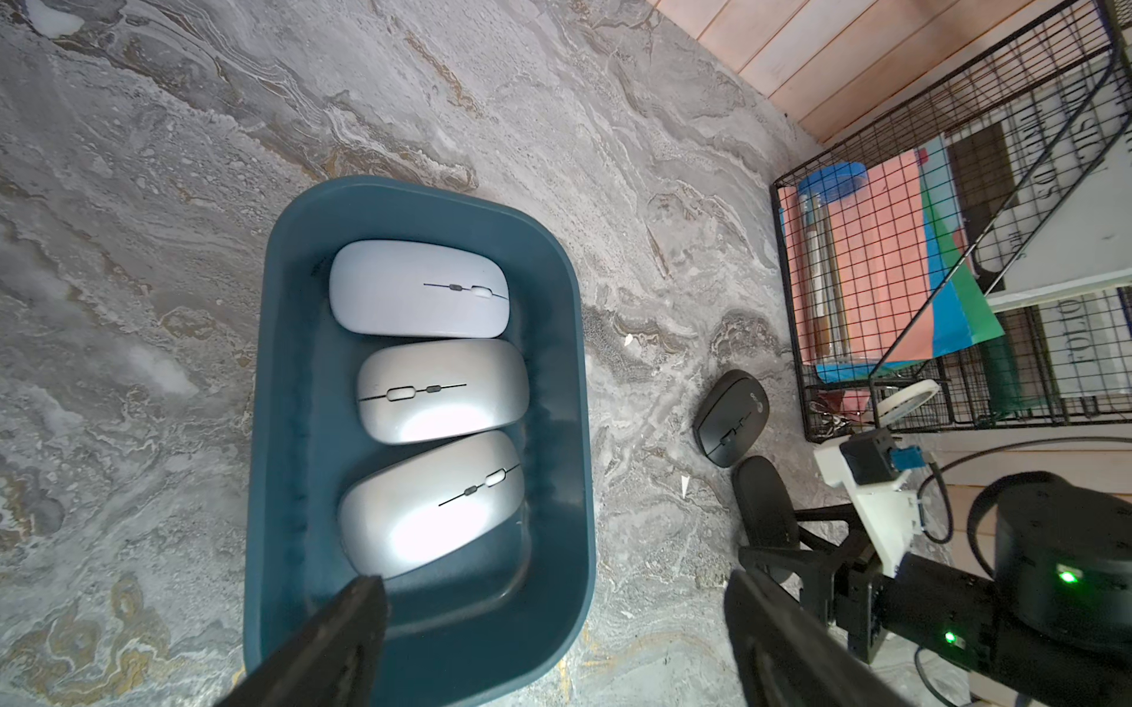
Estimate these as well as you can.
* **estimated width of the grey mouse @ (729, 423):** 6.0cm
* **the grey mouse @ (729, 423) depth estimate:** 35.8cm
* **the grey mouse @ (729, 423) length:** 8.5cm
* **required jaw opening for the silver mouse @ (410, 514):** 5.7cm
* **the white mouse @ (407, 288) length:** 10.9cm
